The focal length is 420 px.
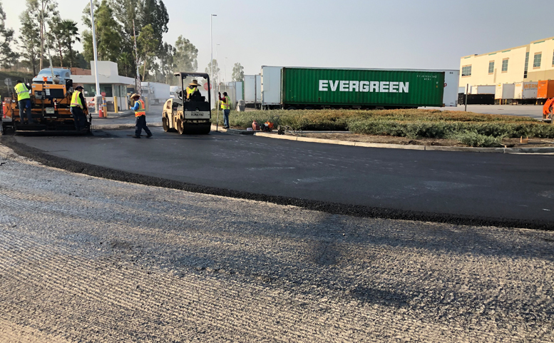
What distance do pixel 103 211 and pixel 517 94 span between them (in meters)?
62.4

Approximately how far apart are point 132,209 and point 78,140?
9739 millimetres

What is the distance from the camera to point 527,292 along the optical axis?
3.57m

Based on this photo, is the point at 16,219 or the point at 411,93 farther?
the point at 411,93

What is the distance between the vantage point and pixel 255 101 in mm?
36735

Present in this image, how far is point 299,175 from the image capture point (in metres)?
8.84

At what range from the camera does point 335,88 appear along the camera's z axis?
1298 inches

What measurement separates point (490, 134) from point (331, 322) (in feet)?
49.5

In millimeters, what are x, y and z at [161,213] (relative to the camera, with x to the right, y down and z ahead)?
(-1627, 593, 5881)

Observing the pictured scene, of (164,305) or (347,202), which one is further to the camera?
(347,202)

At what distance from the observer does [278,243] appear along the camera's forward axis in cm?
470

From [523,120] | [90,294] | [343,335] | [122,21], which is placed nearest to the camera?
[343,335]

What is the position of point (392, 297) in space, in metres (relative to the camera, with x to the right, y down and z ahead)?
(0.96, 1.05, 3.45)

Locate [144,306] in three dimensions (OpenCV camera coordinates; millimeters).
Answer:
(-1038, 1061, 3264)

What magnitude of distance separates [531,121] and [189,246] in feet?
62.1

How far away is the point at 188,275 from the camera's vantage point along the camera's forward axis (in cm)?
383

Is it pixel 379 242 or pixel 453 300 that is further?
pixel 379 242

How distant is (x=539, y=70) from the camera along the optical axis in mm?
60285

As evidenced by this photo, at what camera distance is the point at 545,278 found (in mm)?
3839

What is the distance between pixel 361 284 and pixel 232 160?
7.49m

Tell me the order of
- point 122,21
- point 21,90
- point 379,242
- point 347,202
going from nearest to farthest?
point 379,242
point 347,202
point 21,90
point 122,21

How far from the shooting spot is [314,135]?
17.3m

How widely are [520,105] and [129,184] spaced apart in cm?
6105
